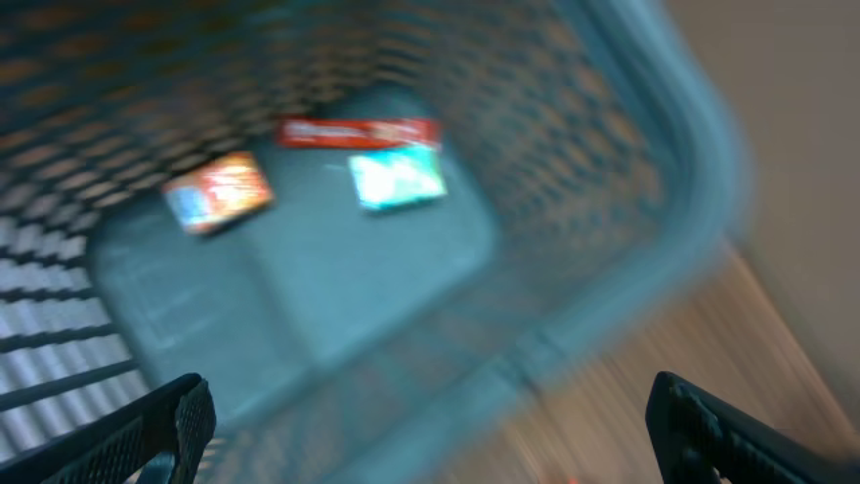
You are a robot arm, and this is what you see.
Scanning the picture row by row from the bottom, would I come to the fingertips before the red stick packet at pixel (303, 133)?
Yes.
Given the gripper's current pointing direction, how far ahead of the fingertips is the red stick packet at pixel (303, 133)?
That'd be 0.358 m.
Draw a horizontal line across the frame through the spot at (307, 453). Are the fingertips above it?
Yes.
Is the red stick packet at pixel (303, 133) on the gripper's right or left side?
That's left.
